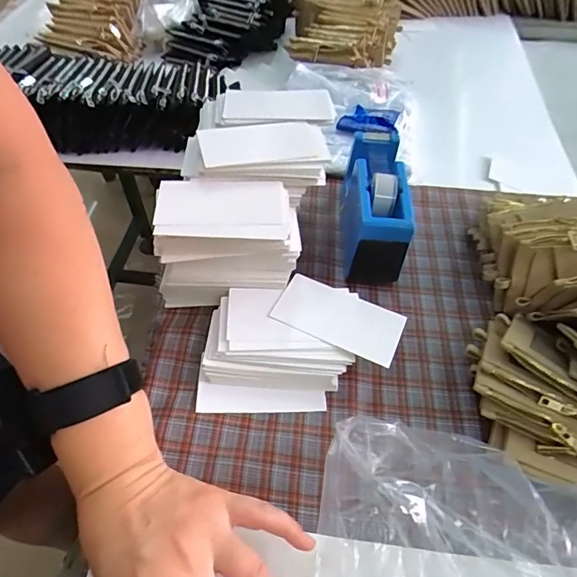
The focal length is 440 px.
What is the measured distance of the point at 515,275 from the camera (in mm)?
379

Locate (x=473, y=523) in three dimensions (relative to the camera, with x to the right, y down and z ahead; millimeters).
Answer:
(120, 152, 286)

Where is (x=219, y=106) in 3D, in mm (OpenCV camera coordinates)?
(-65, -171, 416)

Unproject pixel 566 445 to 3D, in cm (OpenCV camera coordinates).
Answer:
(19.2, 10.8, 30.5)

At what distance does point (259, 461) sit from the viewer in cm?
31.0

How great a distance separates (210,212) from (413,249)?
0.218 m

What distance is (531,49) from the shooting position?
0.877 meters

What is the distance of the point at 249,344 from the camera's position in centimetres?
33.6

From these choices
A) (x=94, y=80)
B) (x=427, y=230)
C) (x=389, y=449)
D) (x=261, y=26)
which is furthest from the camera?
(x=261, y=26)

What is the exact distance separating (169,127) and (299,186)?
8.35 inches

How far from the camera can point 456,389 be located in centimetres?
35.5

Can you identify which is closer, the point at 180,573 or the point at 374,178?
the point at 180,573

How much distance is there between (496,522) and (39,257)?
316 millimetres

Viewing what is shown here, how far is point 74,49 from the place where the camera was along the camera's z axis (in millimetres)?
626

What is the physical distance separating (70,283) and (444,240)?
0.356m

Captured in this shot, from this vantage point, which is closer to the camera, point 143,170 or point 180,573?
point 180,573

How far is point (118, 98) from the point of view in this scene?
1.638 ft

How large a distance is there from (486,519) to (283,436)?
142 mm

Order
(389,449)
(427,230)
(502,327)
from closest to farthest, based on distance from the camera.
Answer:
(389,449) < (502,327) < (427,230)

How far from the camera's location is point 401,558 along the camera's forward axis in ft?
0.910

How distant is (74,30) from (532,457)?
76.2 centimetres

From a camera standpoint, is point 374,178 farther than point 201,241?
Yes

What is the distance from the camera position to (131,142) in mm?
528
